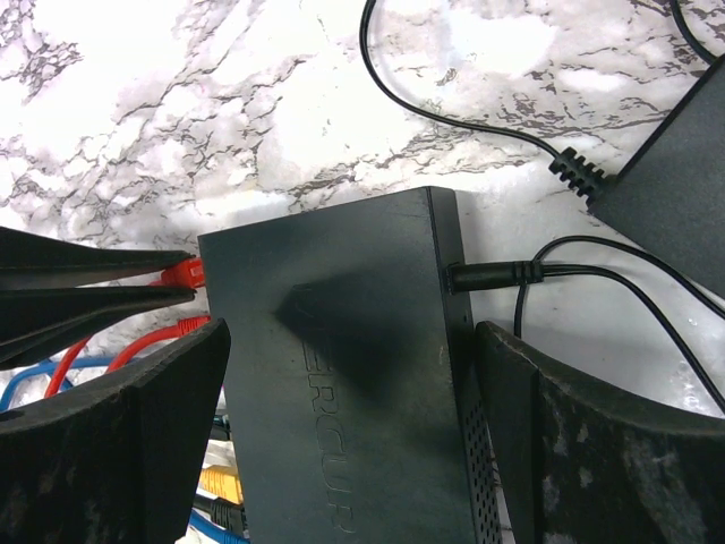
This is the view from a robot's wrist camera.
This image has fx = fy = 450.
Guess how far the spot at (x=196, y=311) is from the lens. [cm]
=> 22.1 centimeters
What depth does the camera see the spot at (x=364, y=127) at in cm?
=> 16.5 centimeters
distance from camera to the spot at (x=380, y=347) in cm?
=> 14.1 centimeters
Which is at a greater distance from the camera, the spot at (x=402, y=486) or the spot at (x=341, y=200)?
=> the spot at (x=341, y=200)
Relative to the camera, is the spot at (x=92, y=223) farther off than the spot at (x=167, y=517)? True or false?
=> true
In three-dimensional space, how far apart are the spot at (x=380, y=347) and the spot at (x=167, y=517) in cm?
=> 7.2 centimeters
